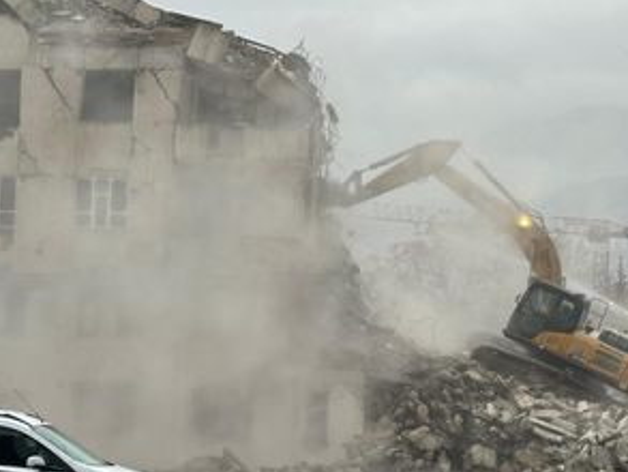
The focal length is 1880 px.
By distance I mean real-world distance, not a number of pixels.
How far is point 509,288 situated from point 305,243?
86.9 ft

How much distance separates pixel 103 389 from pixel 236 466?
7.28 m

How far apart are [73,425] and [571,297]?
14.3 metres

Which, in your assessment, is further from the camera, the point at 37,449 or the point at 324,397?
the point at 324,397

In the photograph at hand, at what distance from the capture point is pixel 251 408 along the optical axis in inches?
2067

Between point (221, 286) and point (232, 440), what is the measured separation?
428cm

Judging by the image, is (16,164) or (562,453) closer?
(562,453)

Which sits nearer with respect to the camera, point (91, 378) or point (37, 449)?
point (37, 449)

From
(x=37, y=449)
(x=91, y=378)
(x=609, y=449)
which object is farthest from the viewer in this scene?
(x=91, y=378)

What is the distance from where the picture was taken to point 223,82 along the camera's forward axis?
181 ft

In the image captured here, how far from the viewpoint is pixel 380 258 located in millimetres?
70529

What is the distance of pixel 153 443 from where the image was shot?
52474 mm

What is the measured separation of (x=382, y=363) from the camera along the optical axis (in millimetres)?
52242

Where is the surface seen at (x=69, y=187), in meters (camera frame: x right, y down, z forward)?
(-7.04, -1.39, 54.49)

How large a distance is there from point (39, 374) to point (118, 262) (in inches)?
152

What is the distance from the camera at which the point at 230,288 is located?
52489 mm

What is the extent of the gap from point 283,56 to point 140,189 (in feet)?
19.0

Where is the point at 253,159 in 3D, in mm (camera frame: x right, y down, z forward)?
(-1700, -2157, 53483)

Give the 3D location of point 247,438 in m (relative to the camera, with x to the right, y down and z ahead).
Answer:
(-1.84, 5.61, 52.32)

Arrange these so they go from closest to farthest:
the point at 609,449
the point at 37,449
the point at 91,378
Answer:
the point at 37,449 → the point at 609,449 → the point at 91,378

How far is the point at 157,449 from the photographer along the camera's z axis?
171ft

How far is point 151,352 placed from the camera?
52648 millimetres

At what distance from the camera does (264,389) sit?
5248cm
